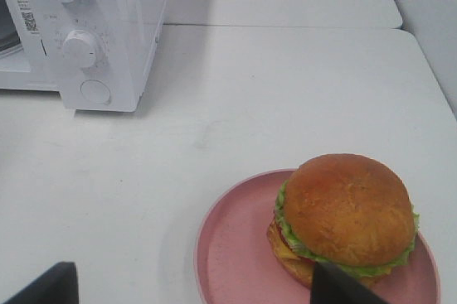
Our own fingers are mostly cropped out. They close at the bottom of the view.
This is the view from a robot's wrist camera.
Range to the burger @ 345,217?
0.309 m

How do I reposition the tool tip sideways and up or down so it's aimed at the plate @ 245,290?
0.050 m right / 0.152 m down

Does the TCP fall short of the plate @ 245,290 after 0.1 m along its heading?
yes

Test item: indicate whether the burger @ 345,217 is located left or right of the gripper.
right

